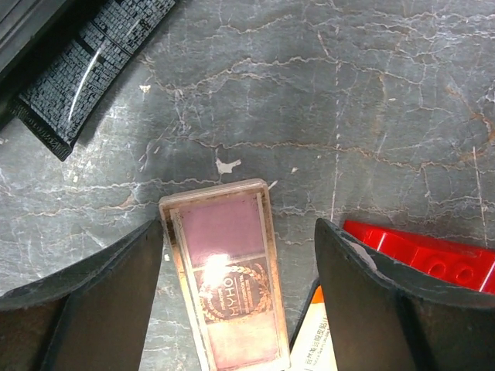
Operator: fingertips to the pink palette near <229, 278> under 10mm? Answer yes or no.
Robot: No
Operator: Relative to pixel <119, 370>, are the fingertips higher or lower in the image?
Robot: Higher
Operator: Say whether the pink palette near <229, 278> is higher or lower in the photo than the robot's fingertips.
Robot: Lower
